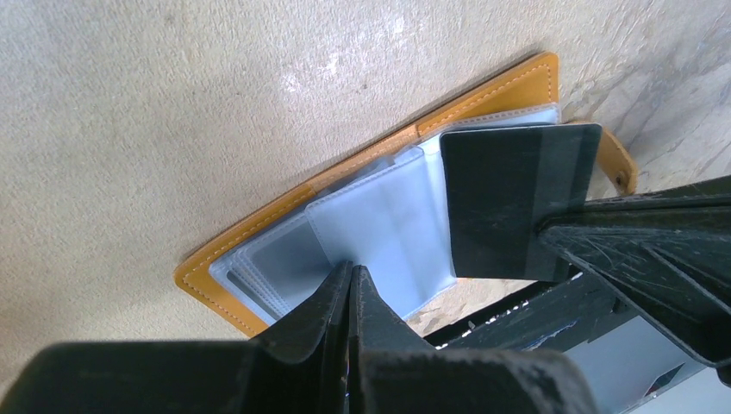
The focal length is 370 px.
Question: What depth would a depth sensor at the camera report for the card holder at (487,89), in cm?
Answer: 13.4 centimeters.

Question: Guess how far the little milky plastic sleeves at (379,220) is from the lens. Use cm.
Answer: 14.6 centimeters.

Question: Has the spot at pixel (642,235) got more than 6 centimeters of space between it and the camera?
Answer: Yes.

